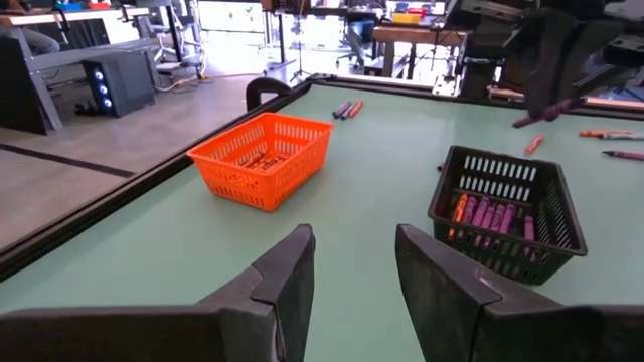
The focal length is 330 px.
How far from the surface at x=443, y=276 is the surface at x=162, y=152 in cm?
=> 232.4 centimeters
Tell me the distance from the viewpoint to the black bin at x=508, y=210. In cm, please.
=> 36.5 centimeters
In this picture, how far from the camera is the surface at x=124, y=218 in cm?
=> 36.6 centimeters
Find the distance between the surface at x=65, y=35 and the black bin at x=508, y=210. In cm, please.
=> 318.1 centimeters
